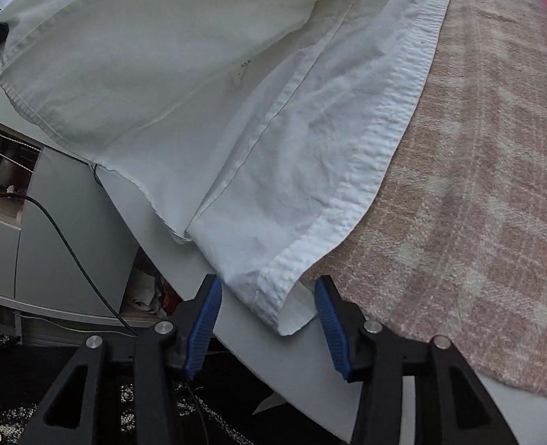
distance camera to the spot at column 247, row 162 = 196 millimeters
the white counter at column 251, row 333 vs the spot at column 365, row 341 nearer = the spot at column 365, row 341
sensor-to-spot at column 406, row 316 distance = 105 millimeters
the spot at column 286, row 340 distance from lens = 139 millimeters
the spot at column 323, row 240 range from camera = 136 millimeters
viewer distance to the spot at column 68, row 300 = 673 millimeters
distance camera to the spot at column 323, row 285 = 106 millimeters
